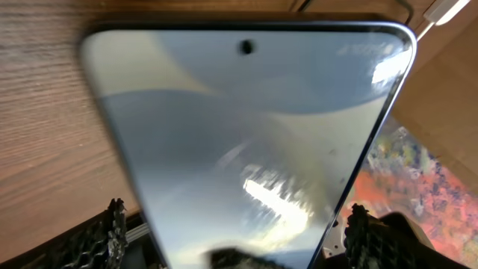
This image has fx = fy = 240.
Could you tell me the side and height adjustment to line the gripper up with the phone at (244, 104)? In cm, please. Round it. right by 0, then up by 5
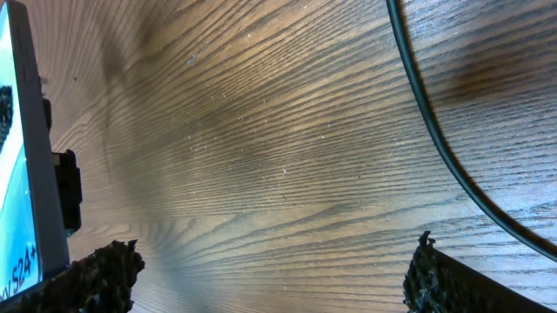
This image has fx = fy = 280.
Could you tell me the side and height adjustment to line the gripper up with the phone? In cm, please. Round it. left by 8, then up by 1
